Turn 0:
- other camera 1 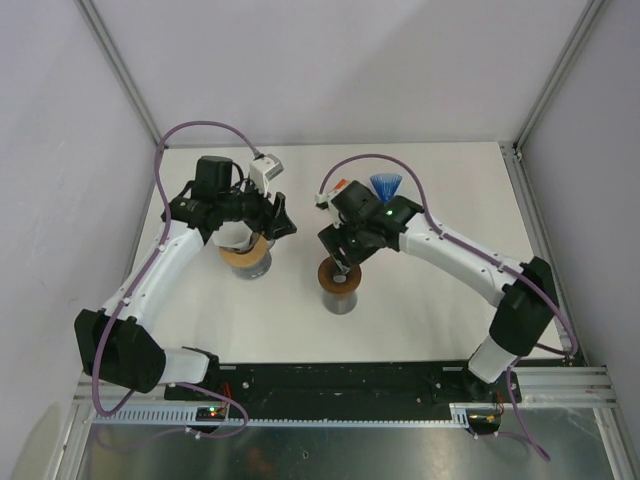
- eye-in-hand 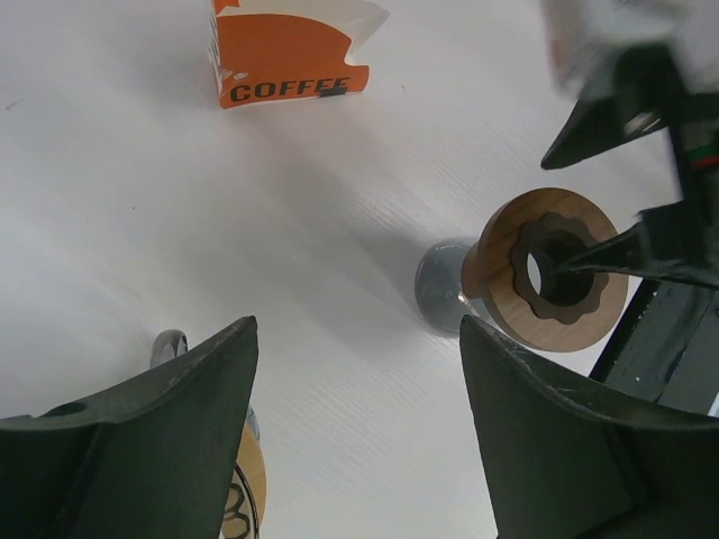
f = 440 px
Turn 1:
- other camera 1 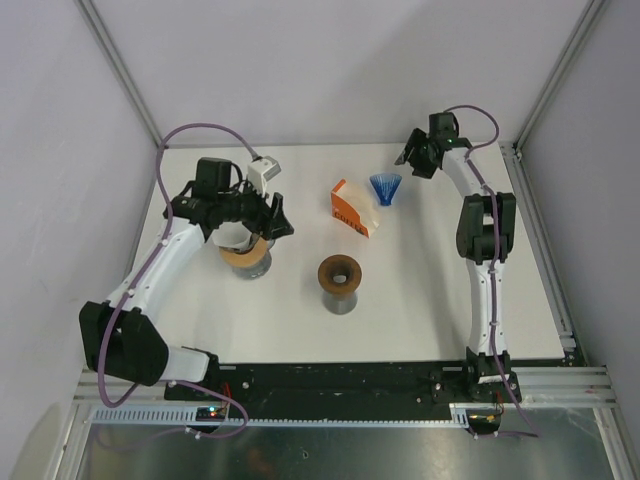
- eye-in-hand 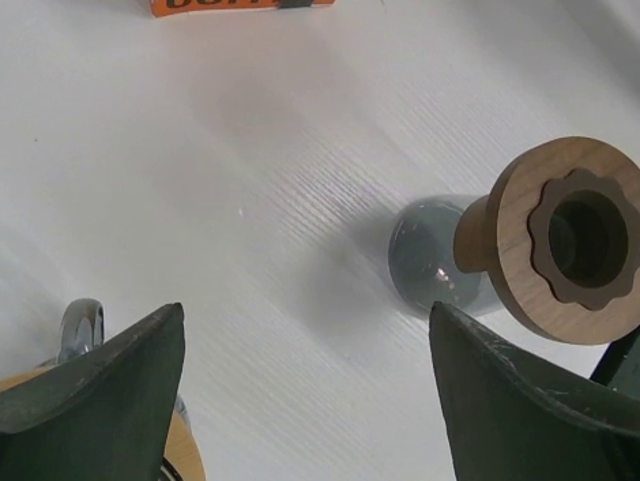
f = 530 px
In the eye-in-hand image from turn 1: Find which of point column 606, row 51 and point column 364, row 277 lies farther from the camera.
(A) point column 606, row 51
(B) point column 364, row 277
A
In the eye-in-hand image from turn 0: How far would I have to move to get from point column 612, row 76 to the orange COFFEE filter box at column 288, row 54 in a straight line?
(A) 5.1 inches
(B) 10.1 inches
B
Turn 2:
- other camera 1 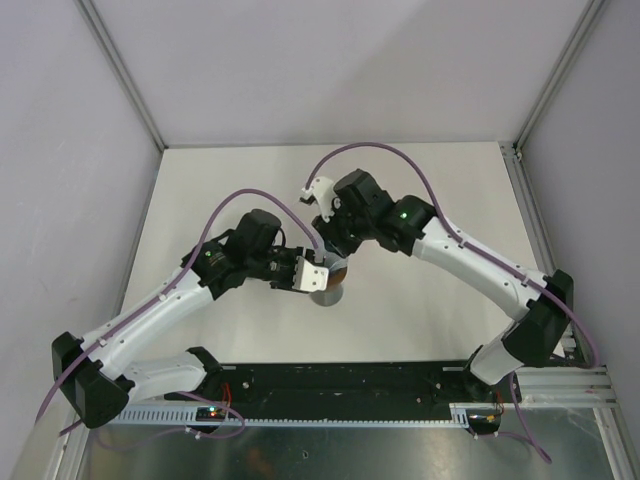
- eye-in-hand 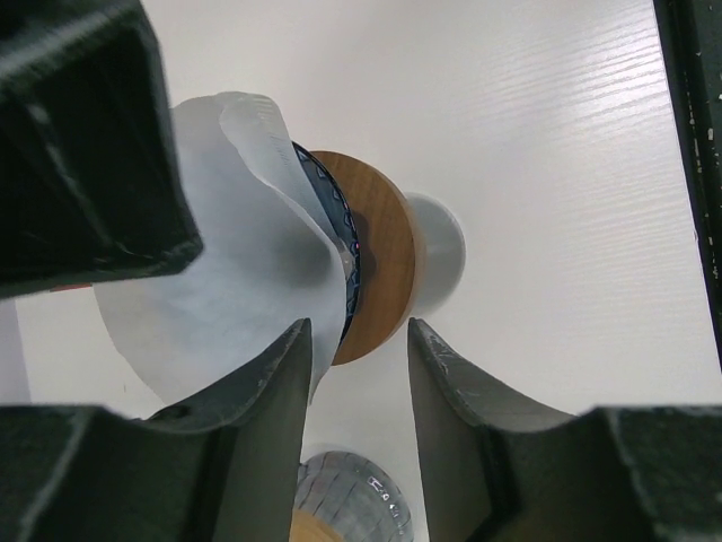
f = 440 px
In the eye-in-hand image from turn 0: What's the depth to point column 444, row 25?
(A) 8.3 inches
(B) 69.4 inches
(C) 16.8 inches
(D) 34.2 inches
C
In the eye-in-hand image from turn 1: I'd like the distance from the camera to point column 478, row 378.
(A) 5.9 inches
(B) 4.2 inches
B
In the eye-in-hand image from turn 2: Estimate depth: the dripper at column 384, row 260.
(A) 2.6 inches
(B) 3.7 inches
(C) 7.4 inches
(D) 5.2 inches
C
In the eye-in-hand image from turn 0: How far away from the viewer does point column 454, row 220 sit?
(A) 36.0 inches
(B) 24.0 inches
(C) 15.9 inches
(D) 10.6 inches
C
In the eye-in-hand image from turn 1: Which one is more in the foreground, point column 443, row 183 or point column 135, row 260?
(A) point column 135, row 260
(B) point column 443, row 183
A
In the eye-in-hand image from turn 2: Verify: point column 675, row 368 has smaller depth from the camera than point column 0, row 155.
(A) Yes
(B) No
B
